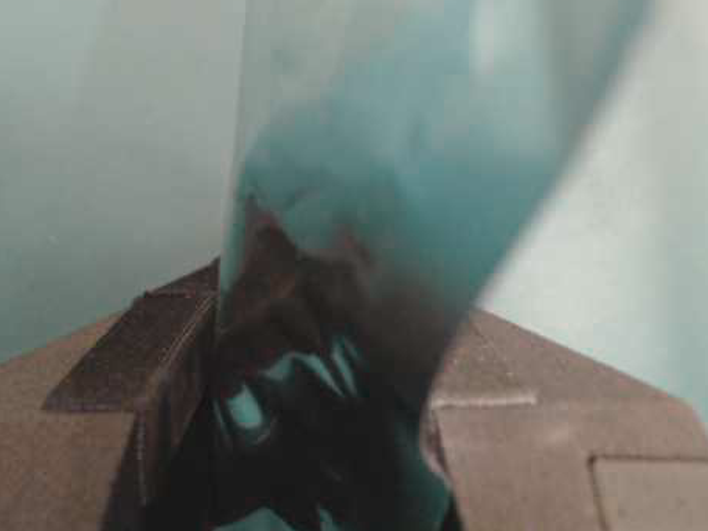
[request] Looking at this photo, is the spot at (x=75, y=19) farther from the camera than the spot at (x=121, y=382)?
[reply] yes
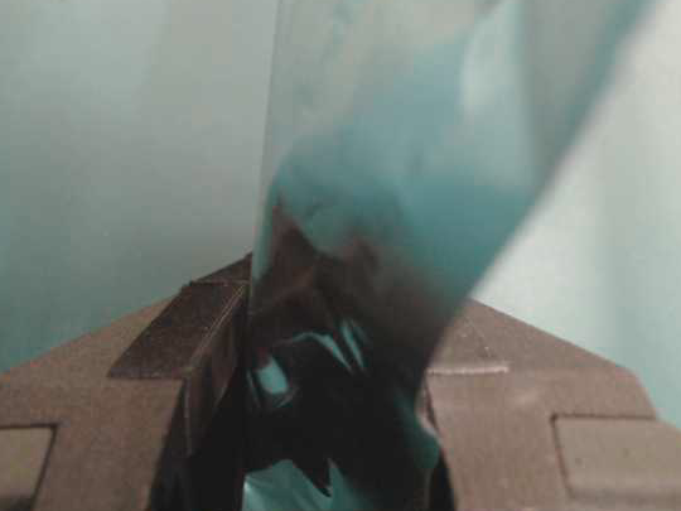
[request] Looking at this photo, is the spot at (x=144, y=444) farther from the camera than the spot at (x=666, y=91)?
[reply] no
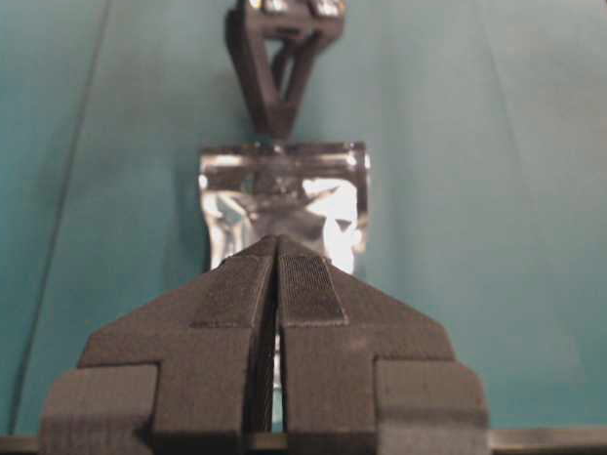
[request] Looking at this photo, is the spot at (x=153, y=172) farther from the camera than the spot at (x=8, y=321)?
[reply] yes
